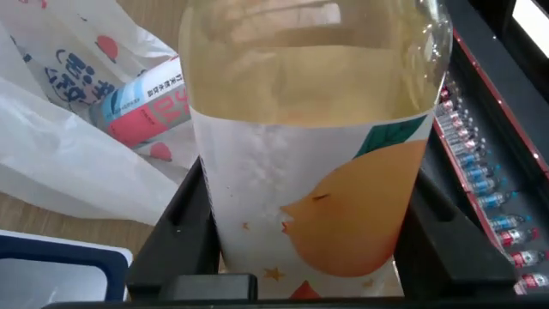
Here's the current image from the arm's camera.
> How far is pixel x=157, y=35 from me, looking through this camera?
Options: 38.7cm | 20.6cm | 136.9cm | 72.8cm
38.7cm
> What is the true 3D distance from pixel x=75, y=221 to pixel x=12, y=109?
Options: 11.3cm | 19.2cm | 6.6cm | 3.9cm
11.3cm
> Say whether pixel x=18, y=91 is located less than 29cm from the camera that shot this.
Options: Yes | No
Yes
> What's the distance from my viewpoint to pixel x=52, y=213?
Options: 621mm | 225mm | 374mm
225mm
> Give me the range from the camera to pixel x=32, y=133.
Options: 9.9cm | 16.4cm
16.4cm
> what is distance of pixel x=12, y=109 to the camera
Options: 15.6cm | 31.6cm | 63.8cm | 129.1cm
15.6cm
